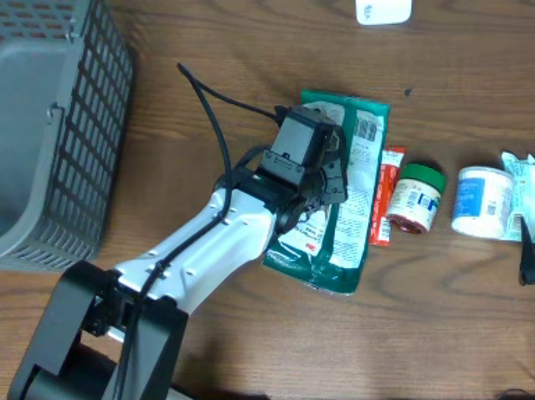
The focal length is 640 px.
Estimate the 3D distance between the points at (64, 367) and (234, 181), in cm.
23.8
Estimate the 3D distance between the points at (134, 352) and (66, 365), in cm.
5.9
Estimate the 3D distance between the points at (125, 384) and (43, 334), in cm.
6.9
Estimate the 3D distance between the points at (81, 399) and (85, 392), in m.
0.005
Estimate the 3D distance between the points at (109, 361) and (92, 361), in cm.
1.2
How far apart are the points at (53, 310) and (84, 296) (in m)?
0.024
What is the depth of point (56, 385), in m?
0.439
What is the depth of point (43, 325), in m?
0.440
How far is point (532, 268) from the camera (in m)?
0.707
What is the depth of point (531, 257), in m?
0.717
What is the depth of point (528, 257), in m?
0.718
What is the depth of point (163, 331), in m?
0.429
